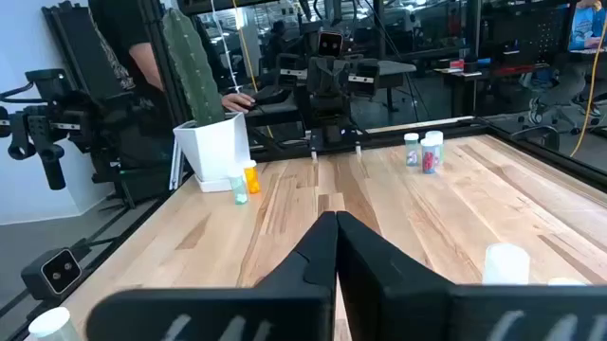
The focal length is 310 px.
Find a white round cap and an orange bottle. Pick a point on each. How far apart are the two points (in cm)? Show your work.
White round cap: at (49, 322), depth ≈ 25.0 cm
Orange bottle: at (249, 165), depth ≈ 58.3 cm
Difference in the image plane ≈ 16.8 cm
Depth difference = 58.3 - 25.0 = 33.3 cm
Total distance = √(difference in the image plane² + depth difference²) = √(16.8² + 33.3²) = 37.3 cm
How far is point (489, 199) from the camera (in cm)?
45.6
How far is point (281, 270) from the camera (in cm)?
6.4
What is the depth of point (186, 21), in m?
0.573
